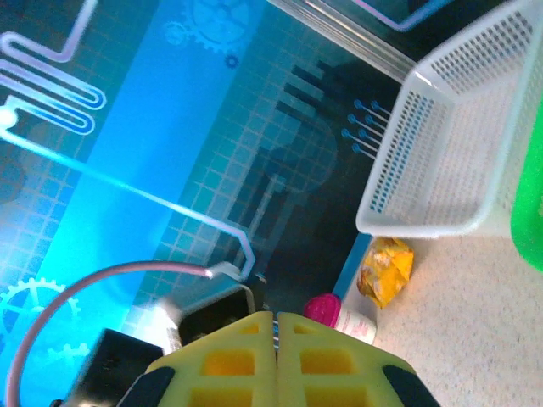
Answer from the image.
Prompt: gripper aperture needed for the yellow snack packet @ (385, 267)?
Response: about 3.4 in

